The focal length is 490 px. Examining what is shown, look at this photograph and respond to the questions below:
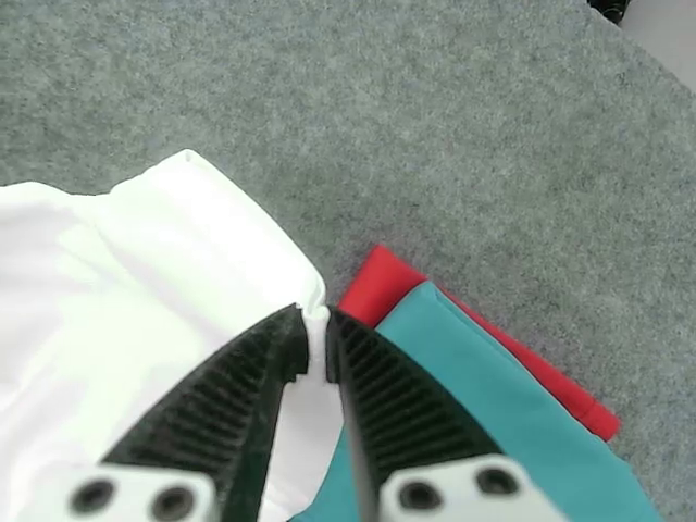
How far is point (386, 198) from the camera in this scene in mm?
270

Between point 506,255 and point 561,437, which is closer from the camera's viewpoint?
point 561,437

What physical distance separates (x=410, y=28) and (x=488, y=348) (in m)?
0.177

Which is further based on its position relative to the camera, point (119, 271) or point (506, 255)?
point (506, 255)

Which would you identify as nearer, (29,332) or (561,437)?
(29,332)

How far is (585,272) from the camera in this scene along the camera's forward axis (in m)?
0.303

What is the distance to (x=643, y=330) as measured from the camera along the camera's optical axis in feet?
1.032

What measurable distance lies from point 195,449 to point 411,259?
0.203 meters

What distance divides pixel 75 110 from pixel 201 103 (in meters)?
0.057

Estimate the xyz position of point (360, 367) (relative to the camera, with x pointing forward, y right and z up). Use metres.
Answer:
(0.111, 0.004, -0.025)

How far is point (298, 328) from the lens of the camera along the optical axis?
0.128 m

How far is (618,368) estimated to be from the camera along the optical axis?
1.018 ft

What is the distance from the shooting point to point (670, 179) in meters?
0.318

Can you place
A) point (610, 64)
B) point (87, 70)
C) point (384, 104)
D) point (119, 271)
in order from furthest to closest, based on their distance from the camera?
point (610, 64)
point (384, 104)
point (87, 70)
point (119, 271)

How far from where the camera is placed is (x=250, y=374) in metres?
0.106

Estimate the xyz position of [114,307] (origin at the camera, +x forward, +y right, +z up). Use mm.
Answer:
(196, -90, -20)

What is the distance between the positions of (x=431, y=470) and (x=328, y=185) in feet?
0.650

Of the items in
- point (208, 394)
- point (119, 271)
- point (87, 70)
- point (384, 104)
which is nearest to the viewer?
point (208, 394)

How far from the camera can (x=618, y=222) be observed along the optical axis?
0.308 meters

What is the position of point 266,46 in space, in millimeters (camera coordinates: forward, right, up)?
(253, -38, 107)

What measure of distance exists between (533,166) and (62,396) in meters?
0.266

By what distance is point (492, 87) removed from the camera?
0.937 ft

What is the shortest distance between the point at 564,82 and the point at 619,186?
0.073 metres
